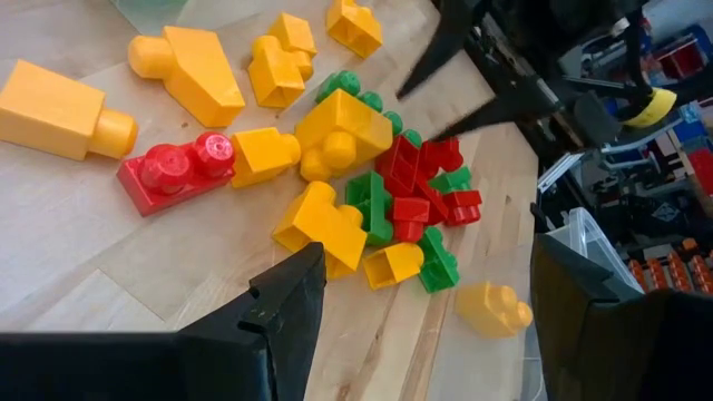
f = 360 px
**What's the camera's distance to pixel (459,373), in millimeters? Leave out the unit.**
371

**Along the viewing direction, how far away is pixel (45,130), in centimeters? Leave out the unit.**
18.6

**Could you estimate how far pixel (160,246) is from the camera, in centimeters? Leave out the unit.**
22.4

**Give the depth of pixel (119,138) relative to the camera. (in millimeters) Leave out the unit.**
207

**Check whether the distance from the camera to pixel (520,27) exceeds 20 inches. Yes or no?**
no

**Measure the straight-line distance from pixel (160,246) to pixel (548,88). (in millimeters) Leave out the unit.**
271

